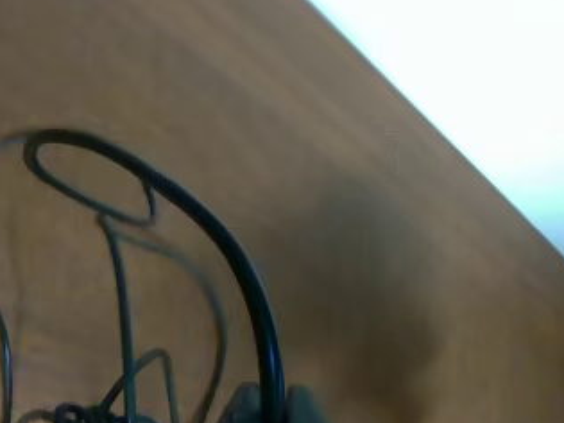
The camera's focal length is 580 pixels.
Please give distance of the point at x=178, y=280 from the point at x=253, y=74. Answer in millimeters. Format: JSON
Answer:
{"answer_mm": 194}
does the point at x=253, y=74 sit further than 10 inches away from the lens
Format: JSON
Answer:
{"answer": true}
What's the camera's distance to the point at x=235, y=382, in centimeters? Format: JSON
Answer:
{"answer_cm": 40.1}
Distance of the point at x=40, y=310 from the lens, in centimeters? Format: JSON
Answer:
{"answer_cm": 32.1}
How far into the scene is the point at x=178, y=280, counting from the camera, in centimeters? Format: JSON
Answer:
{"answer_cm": 38.9}
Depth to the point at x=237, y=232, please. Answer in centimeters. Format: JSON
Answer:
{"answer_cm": 43.4}
